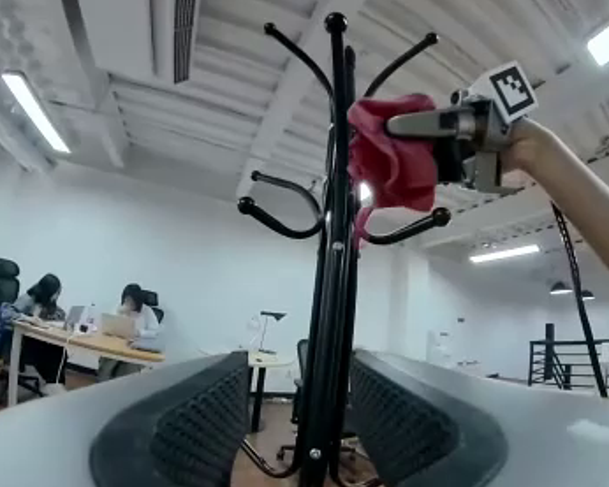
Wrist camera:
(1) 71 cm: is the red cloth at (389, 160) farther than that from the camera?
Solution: No.
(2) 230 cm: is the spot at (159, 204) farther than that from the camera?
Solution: Yes.
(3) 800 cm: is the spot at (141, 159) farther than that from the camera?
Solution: No.
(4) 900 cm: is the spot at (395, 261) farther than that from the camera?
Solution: No.
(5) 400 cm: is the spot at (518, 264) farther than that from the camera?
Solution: Yes.
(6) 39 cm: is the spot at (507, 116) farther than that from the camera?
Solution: No.
